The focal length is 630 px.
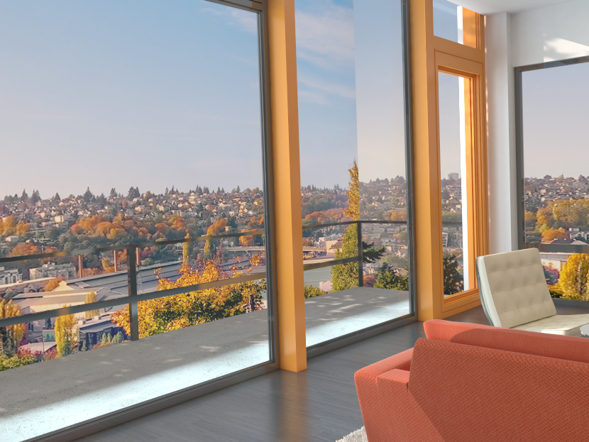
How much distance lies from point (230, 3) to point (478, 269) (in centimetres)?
250

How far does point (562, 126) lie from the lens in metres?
6.56

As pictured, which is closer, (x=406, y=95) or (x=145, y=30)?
(x=145, y=30)

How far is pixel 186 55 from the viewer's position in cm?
407

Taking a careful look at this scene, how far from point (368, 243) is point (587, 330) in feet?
7.42

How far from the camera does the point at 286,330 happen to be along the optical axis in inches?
183

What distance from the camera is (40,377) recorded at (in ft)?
11.1

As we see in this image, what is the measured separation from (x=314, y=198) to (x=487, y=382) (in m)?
3.10

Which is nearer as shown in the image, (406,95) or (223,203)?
(223,203)

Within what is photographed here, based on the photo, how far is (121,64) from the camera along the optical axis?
146 inches

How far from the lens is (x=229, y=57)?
4.34m

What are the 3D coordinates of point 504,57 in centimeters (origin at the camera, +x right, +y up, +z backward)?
(227, 176, -672)

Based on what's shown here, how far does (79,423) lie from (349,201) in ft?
9.13

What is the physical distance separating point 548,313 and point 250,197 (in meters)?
2.30

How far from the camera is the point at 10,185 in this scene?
10.7 ft

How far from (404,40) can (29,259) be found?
4080 mm

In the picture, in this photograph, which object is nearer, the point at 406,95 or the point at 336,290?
the point at 336,290

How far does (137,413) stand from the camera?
3.79m

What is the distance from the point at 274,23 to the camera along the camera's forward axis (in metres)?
4.53

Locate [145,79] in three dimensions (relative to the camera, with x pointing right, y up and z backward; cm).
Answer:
(-91, 87, -384)

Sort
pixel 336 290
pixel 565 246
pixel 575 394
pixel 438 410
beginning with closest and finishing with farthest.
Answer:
pixel 575 394 → pixel 438 410 → pixel 336 290 → pixel 565 246

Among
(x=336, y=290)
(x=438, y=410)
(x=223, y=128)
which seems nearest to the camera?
(x=438, y=410)

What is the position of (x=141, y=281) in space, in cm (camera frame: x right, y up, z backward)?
(-93, -36, -384)
